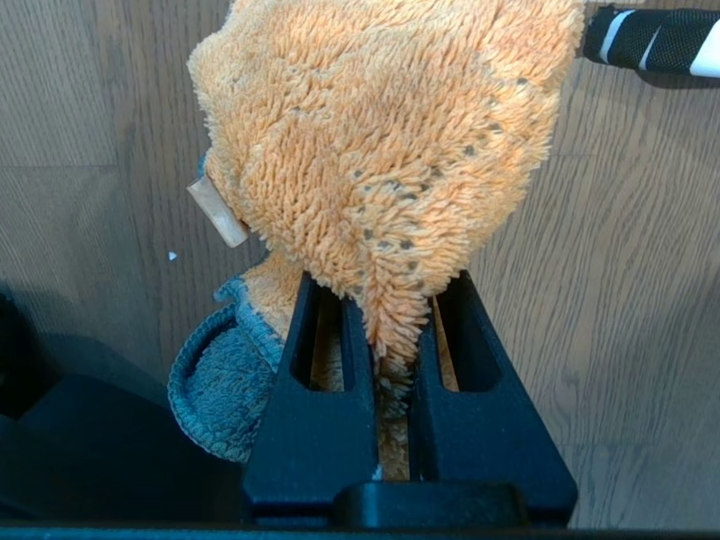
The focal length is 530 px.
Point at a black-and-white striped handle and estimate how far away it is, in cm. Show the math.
Location: (640, 38)
Endpoints: (652, 71), (657, 10)
Span in the image = sqrt((657 - 652)^2 + (71 - 10)^2) = 61 px
True span: about 3.3 cm
Depth = focal length * true span / span in the image = 530 * 3.3 / 61 = 28.7 cm
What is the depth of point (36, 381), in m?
0.51
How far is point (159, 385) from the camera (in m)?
0.52
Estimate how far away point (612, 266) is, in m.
0.45
